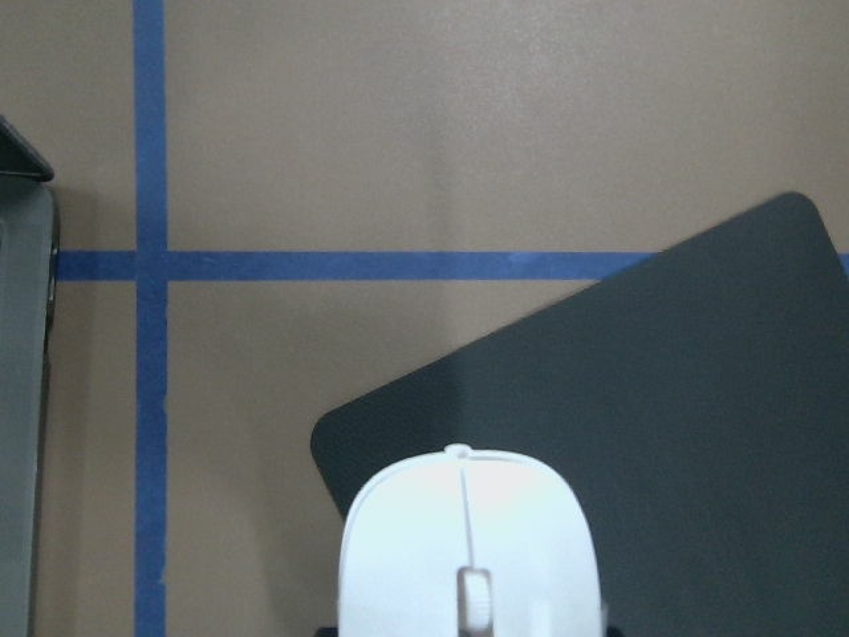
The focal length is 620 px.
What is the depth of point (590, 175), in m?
0.226
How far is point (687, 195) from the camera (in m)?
0.230
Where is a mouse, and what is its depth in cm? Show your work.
Pixel: (467, 543)
Edge pixels: (342, 540), (590, 540)
Apparent span = 590 - 342 = 248 px
Actual span ≈ 5.9 cm
Depth = focal length · actual span / apparent span = 620 · 5.9 / 248 = 14.8 cm
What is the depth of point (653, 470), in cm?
22.5
